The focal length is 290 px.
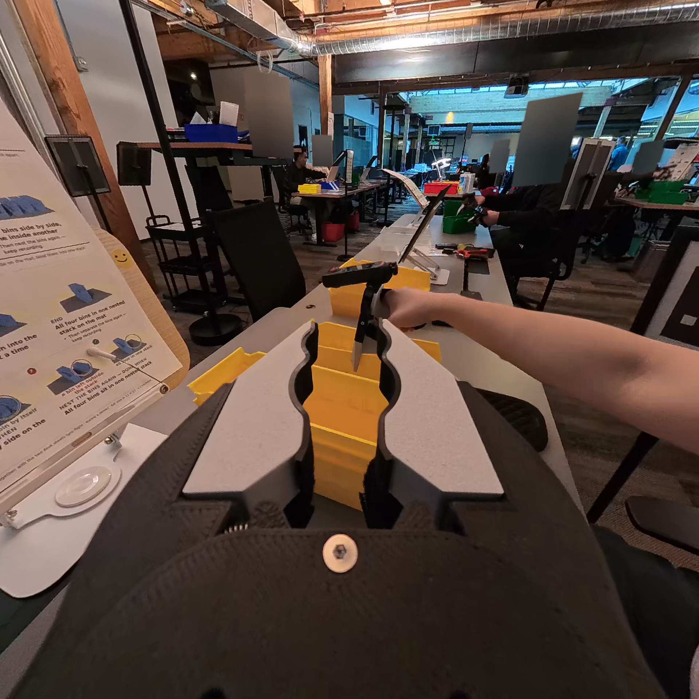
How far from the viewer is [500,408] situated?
54.7cm

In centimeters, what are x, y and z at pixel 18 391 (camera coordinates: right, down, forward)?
(-32.7, 4.1, 29.0)

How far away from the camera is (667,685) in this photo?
0.372 m

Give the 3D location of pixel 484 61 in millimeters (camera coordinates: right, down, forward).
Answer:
(2200, -4688, 4771)

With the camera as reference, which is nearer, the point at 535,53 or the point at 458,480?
the point at 458,480

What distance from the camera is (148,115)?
4.269 metres

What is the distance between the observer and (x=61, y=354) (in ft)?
1.057

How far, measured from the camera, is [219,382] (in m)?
0.424

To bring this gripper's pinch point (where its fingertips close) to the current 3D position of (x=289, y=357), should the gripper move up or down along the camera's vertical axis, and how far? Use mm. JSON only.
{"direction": "down", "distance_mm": 17}

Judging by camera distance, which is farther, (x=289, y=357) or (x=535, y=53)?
(x=535, y=53)

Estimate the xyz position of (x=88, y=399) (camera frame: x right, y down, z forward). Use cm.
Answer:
(-29.9, 5.8, 33.6)

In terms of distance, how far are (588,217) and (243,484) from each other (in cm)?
228.4

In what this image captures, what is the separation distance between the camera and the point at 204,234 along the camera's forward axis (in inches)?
87.88

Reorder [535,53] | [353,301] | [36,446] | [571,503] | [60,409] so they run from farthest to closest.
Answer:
[535,53] > [353,301] > [60,409] > [36,446] > [571,503]

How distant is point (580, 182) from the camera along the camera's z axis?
148.5 cm

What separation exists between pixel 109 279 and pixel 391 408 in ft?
1.438

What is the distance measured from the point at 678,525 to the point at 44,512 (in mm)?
978

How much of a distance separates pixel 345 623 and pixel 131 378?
437mm

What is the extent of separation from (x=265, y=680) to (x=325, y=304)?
3.391 feet

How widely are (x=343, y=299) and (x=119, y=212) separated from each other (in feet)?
8.574

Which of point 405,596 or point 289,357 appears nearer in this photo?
point 405,596

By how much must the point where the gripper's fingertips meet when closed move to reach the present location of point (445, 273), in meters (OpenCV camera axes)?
(0.448, -0.338, 1.210)

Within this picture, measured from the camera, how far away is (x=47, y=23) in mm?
1851

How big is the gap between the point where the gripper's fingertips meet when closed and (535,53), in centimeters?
704.9

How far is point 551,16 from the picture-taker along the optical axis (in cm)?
395.4

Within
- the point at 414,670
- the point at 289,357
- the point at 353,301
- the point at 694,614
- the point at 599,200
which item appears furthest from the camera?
the point at 599,200

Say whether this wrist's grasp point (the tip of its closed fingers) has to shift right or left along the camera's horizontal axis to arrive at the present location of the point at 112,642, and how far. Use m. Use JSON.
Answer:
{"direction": "left", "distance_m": 0.033}
